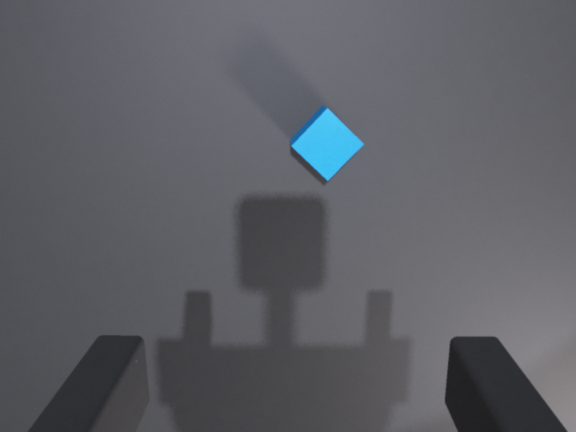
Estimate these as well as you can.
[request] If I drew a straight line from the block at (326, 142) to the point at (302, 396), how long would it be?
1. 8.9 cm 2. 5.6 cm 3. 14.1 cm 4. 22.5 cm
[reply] 3.
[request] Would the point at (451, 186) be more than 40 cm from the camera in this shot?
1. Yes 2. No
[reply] 2.
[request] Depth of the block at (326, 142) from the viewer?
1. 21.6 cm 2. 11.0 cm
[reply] 1.
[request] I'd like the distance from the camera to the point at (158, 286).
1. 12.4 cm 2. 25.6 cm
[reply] 2.
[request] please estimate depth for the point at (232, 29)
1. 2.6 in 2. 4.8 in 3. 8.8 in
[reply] 3.
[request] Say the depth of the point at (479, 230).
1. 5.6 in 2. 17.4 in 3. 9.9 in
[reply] 3.
